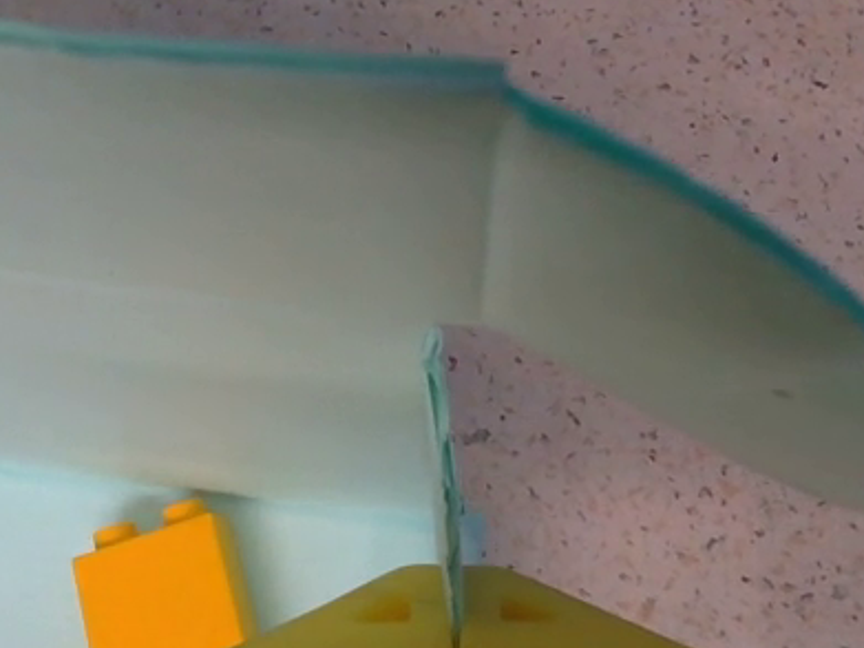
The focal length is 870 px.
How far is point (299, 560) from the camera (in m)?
0.205
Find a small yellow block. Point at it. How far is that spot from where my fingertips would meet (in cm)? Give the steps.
Where the fingertips would meet: at (458, 613), depth ≈ 9.3 cm
Small yellow block: at (164, 604), depth ≈ 18.2 cm
Ahead = object depth - fingertip depth = 18.2 - 9.3 = 8.9 cm
Right of the fingertips ≈ -6.1 cm
Down from the fingertips ≈ 3.2 cm
Distance = √(ahead² + right² + down²) = √(8.9² + (-6.1)² + 3.2²) = 11.3 cm
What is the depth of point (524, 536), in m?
0.217
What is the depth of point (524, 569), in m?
0.214
